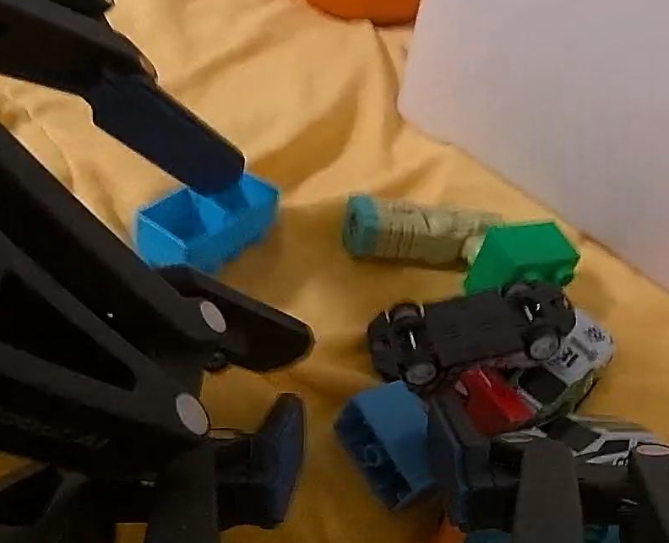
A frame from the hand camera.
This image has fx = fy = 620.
Depth comparison of the surface at x=376, y=90 and the surface at x=364, y=262: the farther is the surface at x=376, y=90.
The surface at x=220, y=0 is more remote from the camera than the surface at x=653, y=194 by 11.8 cm.
The surface at x=309, y=32 lies at roughly 34.0 cm from the camera.
Relative to the camera, the surface at x=243, y=344 sits at a depth of 15.0 cm.
The distance from the camera to the surface at x=345, y=417 comes out to 16.8 cm.
